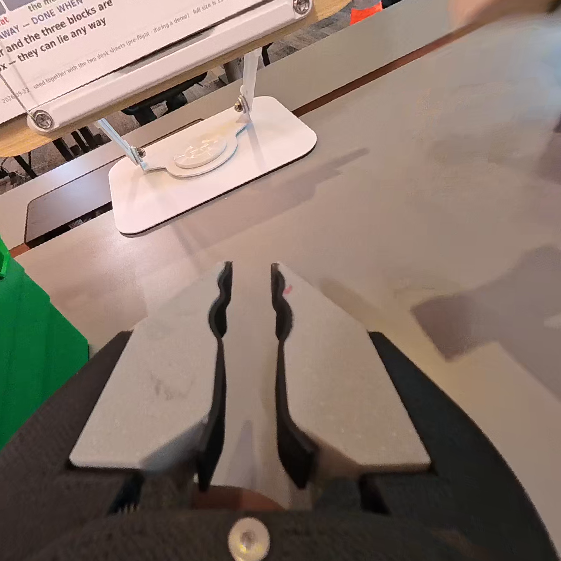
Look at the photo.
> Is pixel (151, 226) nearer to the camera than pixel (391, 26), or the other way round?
Looks like pixel (151, 226).
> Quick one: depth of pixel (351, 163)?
Pixel (351, 163) sits about 13.2 inches away.
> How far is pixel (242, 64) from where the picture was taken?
Depth: 85.0 inches.
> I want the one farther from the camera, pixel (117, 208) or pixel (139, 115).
The more distant is pixel (139, 115).
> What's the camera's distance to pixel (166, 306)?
4.0 inches from the camera.
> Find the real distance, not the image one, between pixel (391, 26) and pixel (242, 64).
About 76.5 inches apart.
